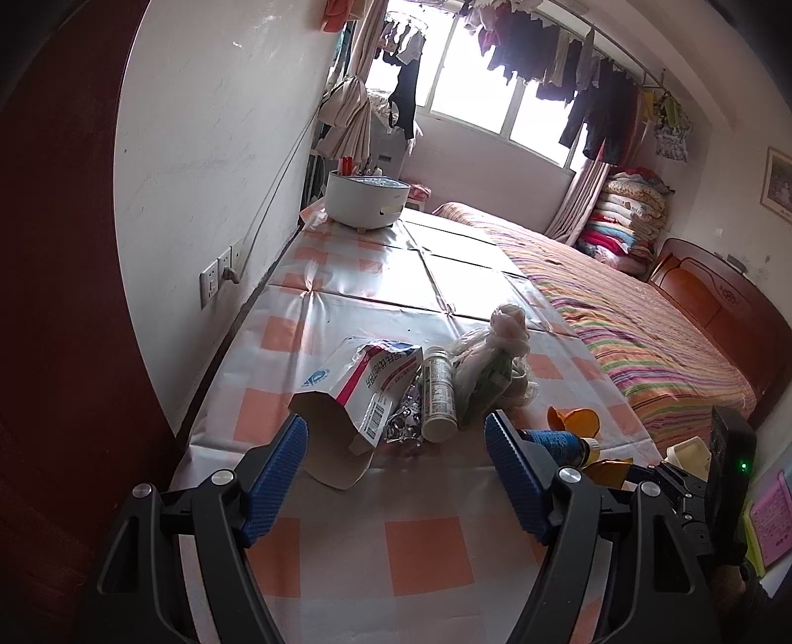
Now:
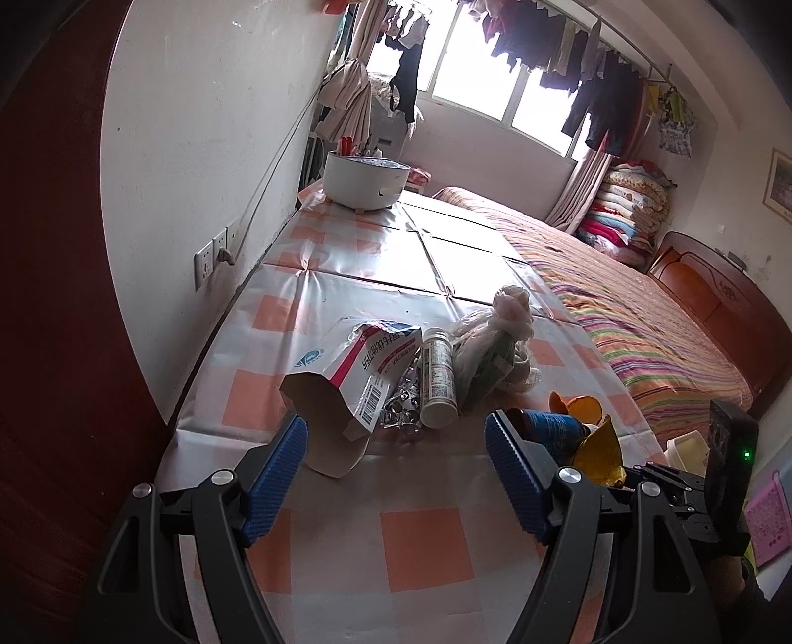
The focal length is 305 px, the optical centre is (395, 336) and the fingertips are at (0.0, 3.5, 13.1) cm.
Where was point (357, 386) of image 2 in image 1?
[362, 404]
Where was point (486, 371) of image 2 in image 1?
[484, 387]
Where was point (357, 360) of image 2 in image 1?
[362, 379]
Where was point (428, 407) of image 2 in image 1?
[429, 423]
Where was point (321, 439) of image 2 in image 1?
[327, 453]
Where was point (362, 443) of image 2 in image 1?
[366, 457]
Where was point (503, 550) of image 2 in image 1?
[502, 556]
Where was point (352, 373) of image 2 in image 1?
[357, 392]
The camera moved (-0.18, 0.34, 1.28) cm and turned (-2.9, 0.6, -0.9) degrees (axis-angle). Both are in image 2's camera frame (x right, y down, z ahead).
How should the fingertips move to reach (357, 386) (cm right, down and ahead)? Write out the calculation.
Same point in image 1: (362, 404)
Lens distortion: small
Without the rotation = (362, 404) rotated by (2.9, -0.6, 0.9) degrees = (358, 387)
Parallax in x = 358 − 357 = 1 px, too small to triangulate
Estimated depth ≈ 19.8 cm
Right of the camera = (x − centre x) × depth ÷ focal length = (357 − 395) × 19.8 ÷ 305 = -2.5 cm
Down from the camera = (y − centre y) × depth ÷ focal length = (386 − 336) × 19.8 ÷ 305 = 3.2 cm
From the fingertips = (right, down, depth) − fingertips = (-2.5, 3.2, 19.8) − (0.0, 3.5, 13.1) = (-2.5, -0.3, 6.7) cm
Would the fingertips close on that exact spot? no
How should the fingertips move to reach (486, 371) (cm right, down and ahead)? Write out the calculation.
Same point in image 1: (484, 387)
Lens distortion: small
Without the rotation = (484, 387) rotated by (2.9, -0.6, 0.9) degrees = (479, 372)
Parallax in x = 479 − 486 = -7 px, too small to triangulate
Estimated depth ≈ 24.8 cm
Right of the camera ≈ 7.7 cm
Down from the camera ≈ 3.0 cm
From the fingertips = (right, down, depth) − fingertips = (7.7, 3.0, 24.8) − (0.0, 3.5, 13.1) = (7.7, -0.5, 11.7) cm
Would the fingertips close on that exact spot? no
